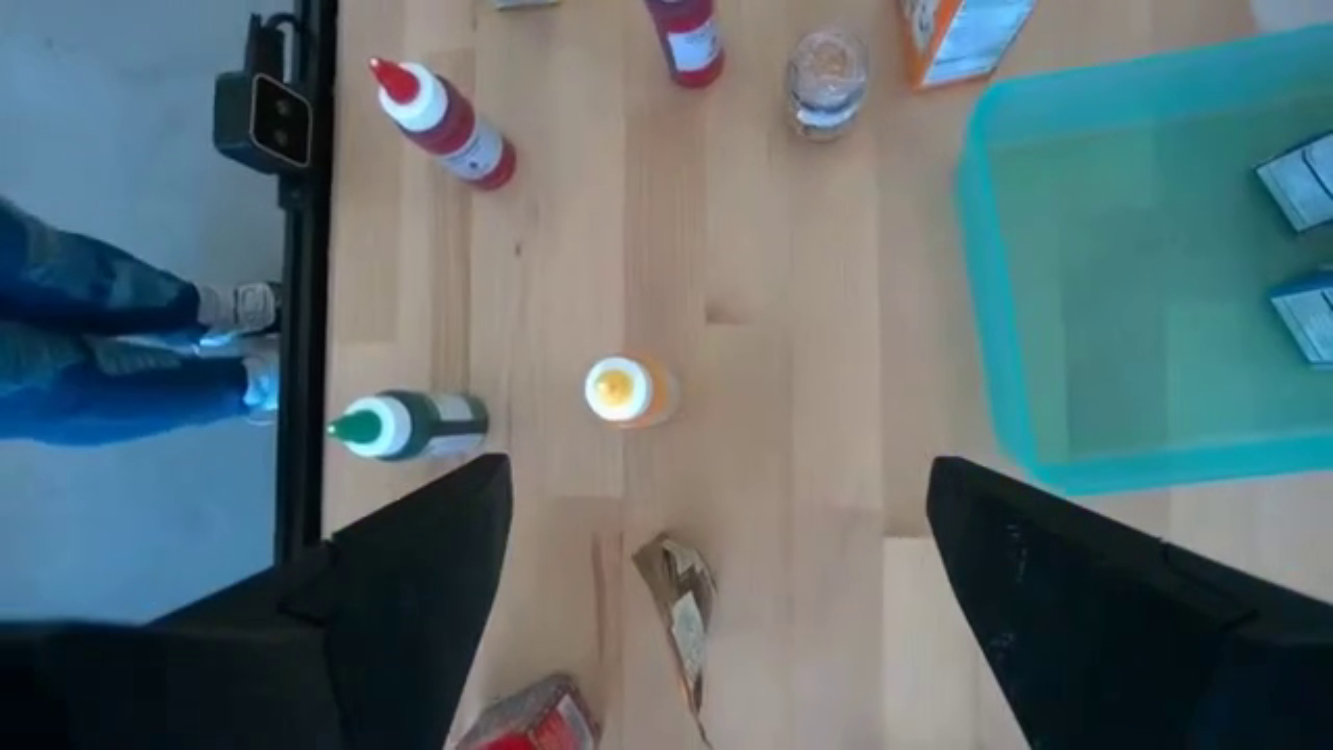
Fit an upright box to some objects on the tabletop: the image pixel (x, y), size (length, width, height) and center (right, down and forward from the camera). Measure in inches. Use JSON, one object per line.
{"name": "red food coloring bottle", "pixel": [428, 109], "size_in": [1.2, 1.2, 4.1], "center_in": [-4.2, -4.9, 13.9]}
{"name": "clear glass jar", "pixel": [827, 71], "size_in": [1.5, 1.5, 2.2], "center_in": [3.2, -5.7, 13.7]}

